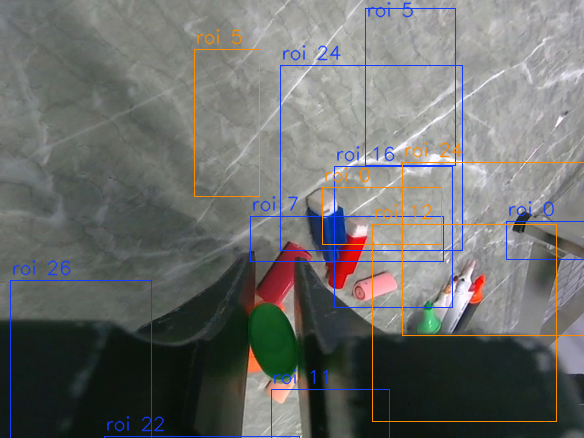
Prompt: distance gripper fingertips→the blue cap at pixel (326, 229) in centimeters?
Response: 3 cm

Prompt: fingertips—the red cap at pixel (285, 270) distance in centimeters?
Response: 2 cm

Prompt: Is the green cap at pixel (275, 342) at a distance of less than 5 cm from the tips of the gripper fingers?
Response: yes

